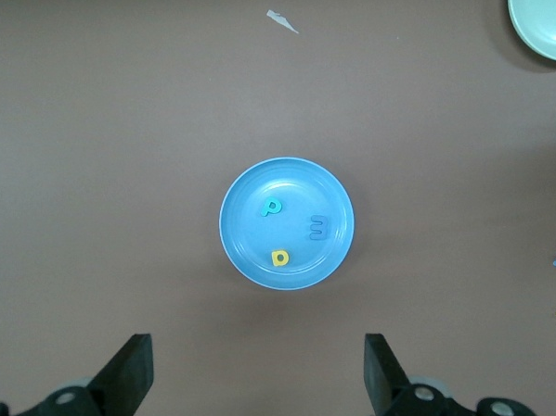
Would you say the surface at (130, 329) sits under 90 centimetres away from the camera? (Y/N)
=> Y
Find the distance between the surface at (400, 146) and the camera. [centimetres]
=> approx. 54.3 centimetres
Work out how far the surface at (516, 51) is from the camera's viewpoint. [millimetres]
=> approx. 529 millimetres
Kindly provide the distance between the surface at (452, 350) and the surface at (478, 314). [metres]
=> approx. 0.071 metres
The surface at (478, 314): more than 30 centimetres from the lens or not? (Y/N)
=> Y
